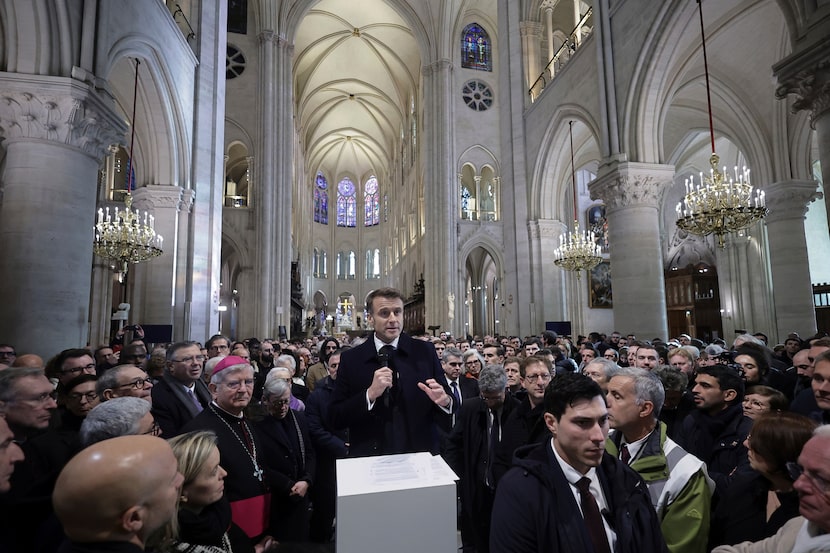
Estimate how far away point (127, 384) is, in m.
2.98
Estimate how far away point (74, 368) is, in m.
3.71
